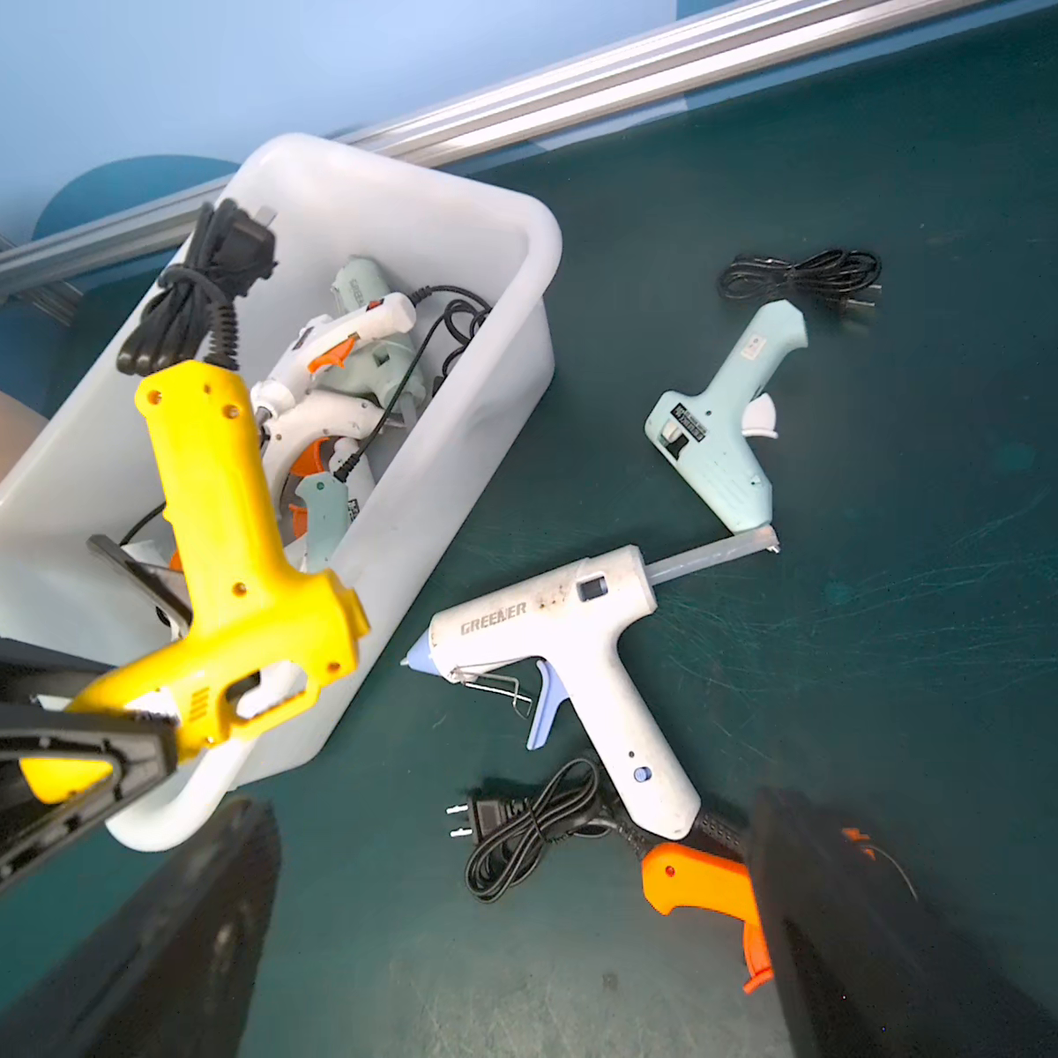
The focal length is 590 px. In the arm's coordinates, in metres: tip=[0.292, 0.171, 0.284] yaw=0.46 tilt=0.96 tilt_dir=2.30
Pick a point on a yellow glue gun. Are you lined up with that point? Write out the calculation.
Yellow glue gun: pixel (274, 611)
Spot straight below the gripper: (676, 817)
Gap right in the image ≈ -0.110 m
Gap up in the image ≈ 0.061 m
Image right, in the arm's axes = (cos(yaw), sin(yaw)) = (cos(0.46), sin(0.46)) = (0.896, 0.444)
Image up, in the arm's axes = (-sin(yaw), cos(yaw)) = (-0.444, 0.896)
Move = gap right × image right + gap up × image up = -0.110 × (0.896, 0.444) + 0.061 × (-0.444, 0.896) = (-0.126, 0.006) m
Goal = tip + move = (0.292, 0.171) + (-0.126, 0.006) = (0.166, 0.177) m
Distance to move = √((-0.126)² + 0.006²) = 0.126 m
Lined up (within 0.02 m)? 0.126 ≥ 0.02, so no
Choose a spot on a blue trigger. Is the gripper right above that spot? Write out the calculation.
Blue trigger: pixel (556, 696)
Spot straight below the gripper: (676, 817)
Gap right in the image ≈ -0.065 m
Gap up in the image ≈ 0.061 m
Image right, in the arm's axes = (cos(yaw), sin(yaw)) = (cos(0.46), sin(0.46)) = (0.896, 0.444)
Image up, in the arm's axes = (-sin(yaw), cos(yaw)) = (-0.444, 0.896)
Move = gap right × image right + gap up × image up = -0.065 × (0.896, 0.444) + 0.061 × (-0.444, 0.896) = (-0.085, 0.026) m
Goal = tip + move = (0.292, 0.171) + (-0.085, 0.026) = (0.207, 0.197) m
Distance to move = √((-0.085)² + 0.026²) = 0.089 m
Lined up (within 0.02 m)? 0.089 ≥ 0.02, so no
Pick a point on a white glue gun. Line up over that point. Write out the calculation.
White glue gun: pixel (556, 619)
Spot straight below the gripper: (676, 817)
Gap right in the image ≈ -0.056 m
Gap up in the image ≈ 0.098 m
Image right, in the arm's axes = (cos(yaw), sin(yaw)) = (cos(0.46), sin(0.46)) = (0.896, 0.444)
Image up, in the arm's axes = (-sin(yaw), cos(yaw)) = (-0.444, 0.896)
Move = gap right × image right + gap up × image up = -0.056 × (0.896, 0.444) + 0.098 × (-0.444, 0.896) = (-0.094, 0.063) m
Goal = tip + move = (0.292, 0.171) + (-0.094, 0.063) = (0.198, 0.234) m
Distance to move = √((-0.094)² + 0.063²) = 0.113 m
Lined up to begin with (within 0.02 m)? 0.113 ≥ 0.02, so no
